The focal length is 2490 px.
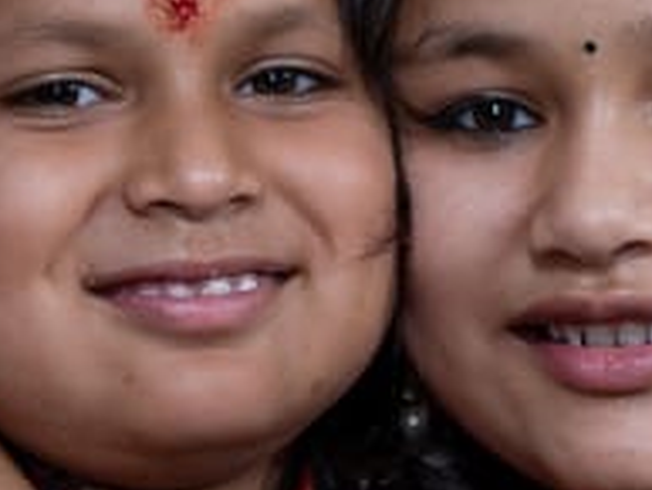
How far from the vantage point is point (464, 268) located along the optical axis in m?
1.63

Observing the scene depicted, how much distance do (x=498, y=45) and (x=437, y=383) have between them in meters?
0.24

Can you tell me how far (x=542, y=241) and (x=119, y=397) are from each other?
285mm

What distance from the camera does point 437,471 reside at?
70.3 inches

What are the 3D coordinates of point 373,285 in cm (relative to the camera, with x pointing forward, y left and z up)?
(160, -3, -3)

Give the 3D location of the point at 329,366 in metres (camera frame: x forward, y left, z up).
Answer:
(1.58, 0.00, -0.08)

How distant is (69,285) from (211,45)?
0.17 meters

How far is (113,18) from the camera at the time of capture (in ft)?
4.99

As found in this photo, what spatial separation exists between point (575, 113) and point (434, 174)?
11 centimetres

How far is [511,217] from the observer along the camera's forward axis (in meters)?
1.62

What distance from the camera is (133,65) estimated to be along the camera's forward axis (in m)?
1.54

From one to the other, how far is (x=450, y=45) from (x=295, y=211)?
0.53 ft

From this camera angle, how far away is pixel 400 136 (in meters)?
1.67

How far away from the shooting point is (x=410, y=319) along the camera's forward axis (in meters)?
1.68

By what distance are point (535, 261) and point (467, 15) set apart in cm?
17

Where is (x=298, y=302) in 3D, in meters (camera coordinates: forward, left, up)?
(1.56, 0.02, -0.04)

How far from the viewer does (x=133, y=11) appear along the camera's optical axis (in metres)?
1.52

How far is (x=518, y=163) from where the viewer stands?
5.34 ft
